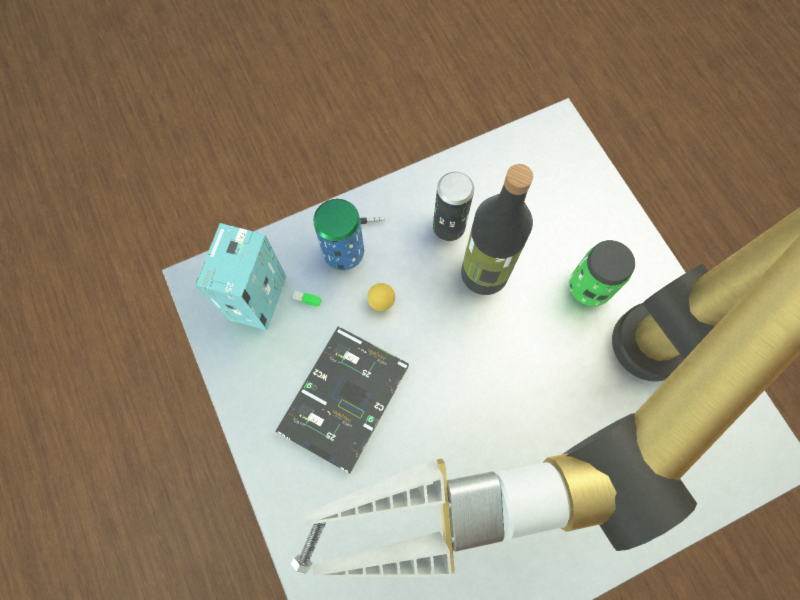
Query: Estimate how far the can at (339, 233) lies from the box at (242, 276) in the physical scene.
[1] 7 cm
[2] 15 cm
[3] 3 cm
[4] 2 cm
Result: [2]
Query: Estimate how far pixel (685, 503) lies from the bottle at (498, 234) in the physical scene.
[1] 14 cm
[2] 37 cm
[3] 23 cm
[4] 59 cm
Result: [2]
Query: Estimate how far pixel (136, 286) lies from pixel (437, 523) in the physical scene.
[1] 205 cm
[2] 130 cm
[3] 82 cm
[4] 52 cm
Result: [2]
